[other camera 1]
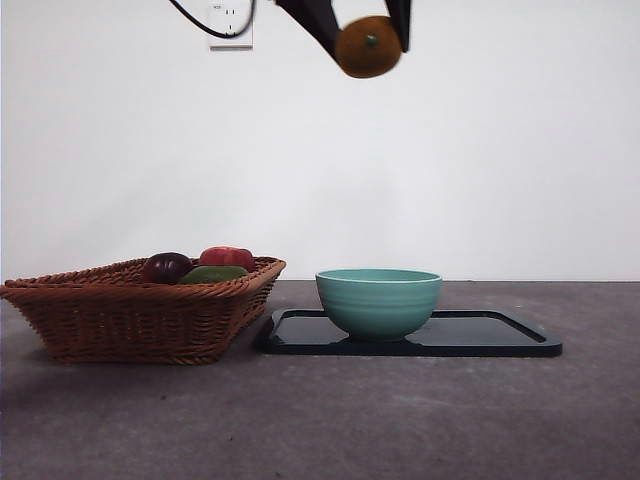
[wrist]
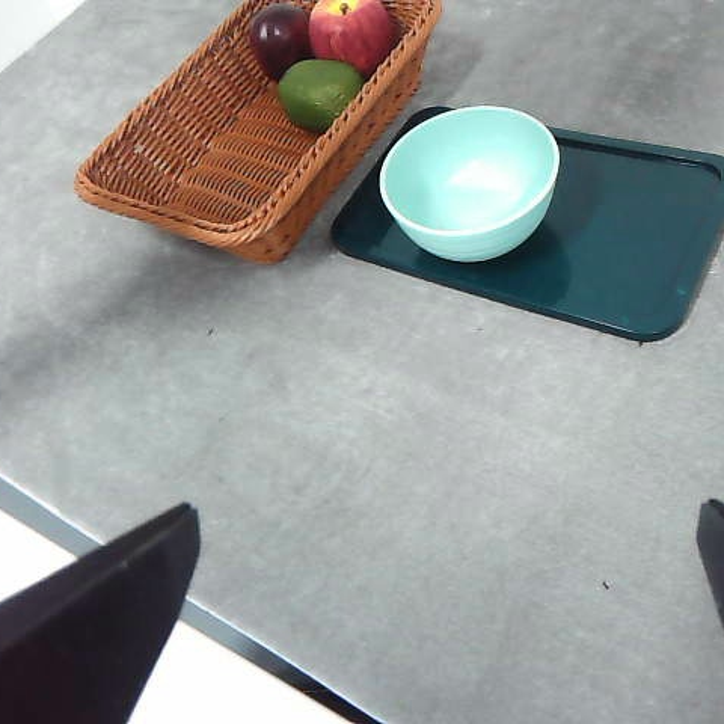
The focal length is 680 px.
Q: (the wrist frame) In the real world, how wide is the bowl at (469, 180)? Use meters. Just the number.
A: 0.119
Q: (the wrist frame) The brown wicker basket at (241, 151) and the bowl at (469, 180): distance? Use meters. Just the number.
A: 0.218
